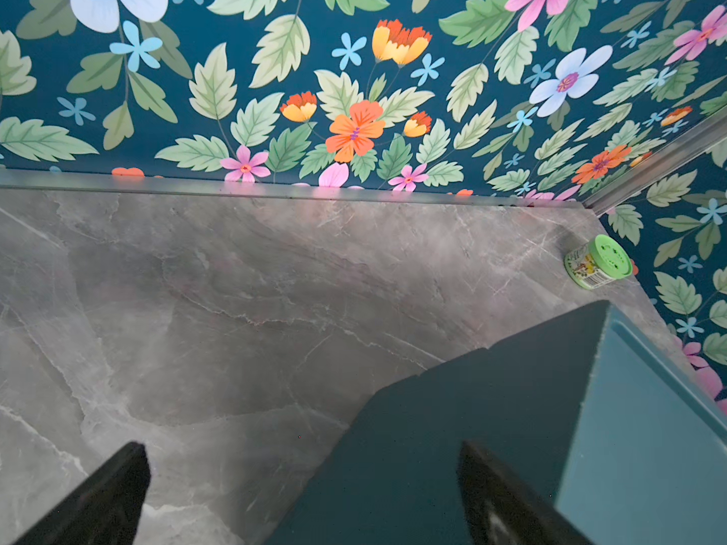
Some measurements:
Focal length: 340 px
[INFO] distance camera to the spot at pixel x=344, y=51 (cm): 32.0
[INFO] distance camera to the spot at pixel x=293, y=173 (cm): 43.0
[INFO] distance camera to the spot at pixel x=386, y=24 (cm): 31.4
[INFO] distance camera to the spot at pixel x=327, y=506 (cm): 22.1
